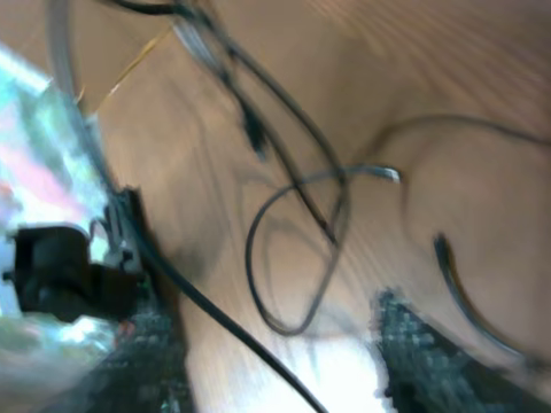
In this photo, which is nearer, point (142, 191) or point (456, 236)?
point (456, 236)

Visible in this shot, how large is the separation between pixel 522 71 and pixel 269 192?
26.8 centimetres

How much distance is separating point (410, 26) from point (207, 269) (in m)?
0.362

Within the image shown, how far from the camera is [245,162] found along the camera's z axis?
482 mm

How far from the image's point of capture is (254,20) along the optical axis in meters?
0.611

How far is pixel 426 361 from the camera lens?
0.070 metres

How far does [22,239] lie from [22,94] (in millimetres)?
569

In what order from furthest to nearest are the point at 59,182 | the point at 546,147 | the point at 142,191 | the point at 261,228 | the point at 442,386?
the point at 59,182 → the point at 142,191 → the point at 261,228 → the point at 546,147 → the point at 442,386

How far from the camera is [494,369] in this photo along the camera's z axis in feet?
0.845

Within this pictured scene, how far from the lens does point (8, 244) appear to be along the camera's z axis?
13.90 inches

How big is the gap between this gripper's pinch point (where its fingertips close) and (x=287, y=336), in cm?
27.0

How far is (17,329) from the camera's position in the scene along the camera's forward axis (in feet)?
3.980

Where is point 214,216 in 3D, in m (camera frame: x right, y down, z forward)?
(-0.078, 0.012, 0.473)

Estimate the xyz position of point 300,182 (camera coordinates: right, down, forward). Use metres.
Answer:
(0.027, -0.026, 0.418)

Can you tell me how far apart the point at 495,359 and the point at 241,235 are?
26.8 centimetres

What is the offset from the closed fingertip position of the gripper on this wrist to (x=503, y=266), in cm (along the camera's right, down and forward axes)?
(17.2, 1.0, 18.4)

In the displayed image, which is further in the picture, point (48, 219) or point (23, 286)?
point (48, 219)

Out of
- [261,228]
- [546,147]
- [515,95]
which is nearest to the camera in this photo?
[546,147]

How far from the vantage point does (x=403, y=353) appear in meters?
0.080

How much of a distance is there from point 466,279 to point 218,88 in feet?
1.481

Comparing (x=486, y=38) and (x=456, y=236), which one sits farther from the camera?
(x=486, y=38)

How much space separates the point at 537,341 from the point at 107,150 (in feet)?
2.350

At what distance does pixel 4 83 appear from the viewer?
29.14 inches

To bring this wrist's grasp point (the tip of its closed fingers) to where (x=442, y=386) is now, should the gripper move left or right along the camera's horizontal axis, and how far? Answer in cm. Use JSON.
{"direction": "right", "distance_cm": 3.2}

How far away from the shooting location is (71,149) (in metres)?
0.889

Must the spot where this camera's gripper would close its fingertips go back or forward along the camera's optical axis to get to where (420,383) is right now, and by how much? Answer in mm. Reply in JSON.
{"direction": "back", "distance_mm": 22}

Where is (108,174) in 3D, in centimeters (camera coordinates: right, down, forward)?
(-30.9, -5.8, 67.7)
